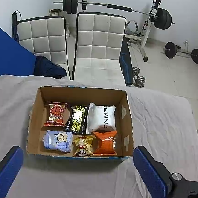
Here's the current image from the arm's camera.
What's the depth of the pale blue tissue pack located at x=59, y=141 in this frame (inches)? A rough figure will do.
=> Approx. 19 in.
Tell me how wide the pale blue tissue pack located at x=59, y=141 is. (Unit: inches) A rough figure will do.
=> Approx. 3 in.
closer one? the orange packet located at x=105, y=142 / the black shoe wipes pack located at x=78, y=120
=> The orange packet.
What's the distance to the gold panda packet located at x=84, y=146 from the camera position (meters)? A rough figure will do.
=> Approx. 0.47 m.
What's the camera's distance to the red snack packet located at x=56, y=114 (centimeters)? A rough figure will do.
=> Approx. 54 cm.
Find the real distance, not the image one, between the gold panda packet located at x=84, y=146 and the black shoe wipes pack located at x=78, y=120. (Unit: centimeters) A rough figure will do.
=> Approx. 12 cm.
